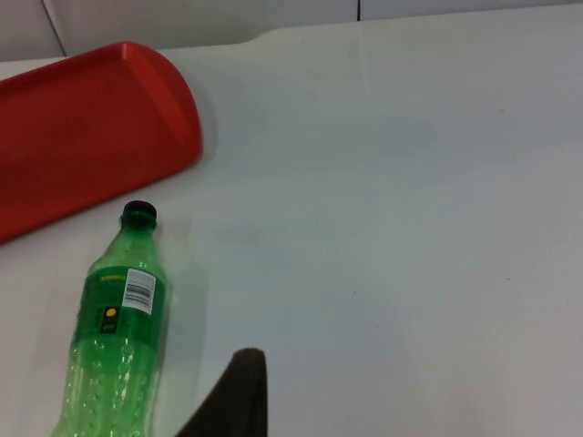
* **estimated depth of the point at column 144, row 406:** 39.0 centimetres
* **the point at column 355, row 369 distance to camera:** 41.9 centimetres
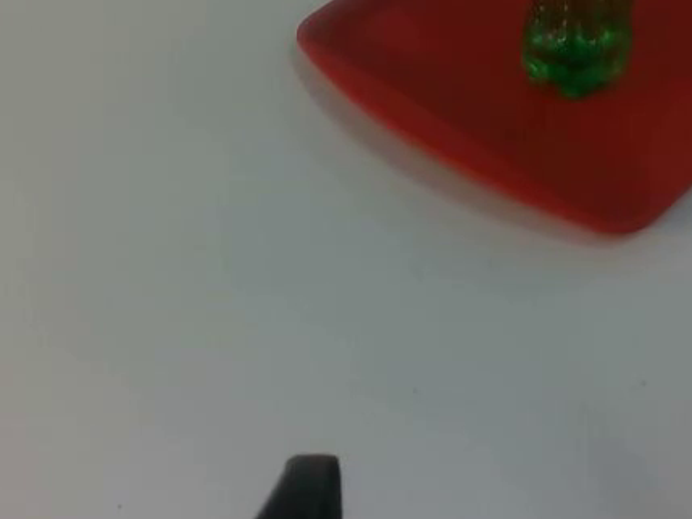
* **estimated depth of the point at column 512, row 252:** 50.9 centimetres
* **the point at column 639, row 263 distance to camera:** 50.0 centimetres
